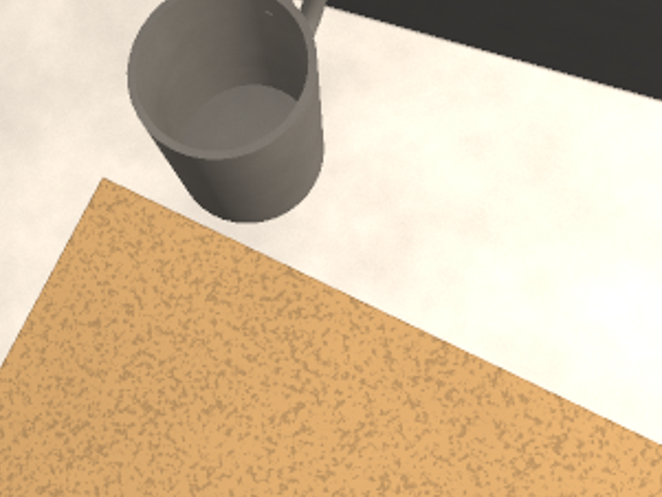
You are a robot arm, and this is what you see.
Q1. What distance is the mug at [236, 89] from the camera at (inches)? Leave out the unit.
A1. 14.0

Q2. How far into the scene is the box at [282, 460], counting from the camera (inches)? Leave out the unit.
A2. 9.4

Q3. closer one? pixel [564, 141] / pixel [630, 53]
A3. pixel [564, 141]

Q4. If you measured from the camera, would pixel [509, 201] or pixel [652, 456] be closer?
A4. pixel [652, 456]

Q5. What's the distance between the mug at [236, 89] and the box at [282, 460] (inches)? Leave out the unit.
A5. 7.3

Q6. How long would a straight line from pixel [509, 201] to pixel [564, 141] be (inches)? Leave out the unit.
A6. 1.4

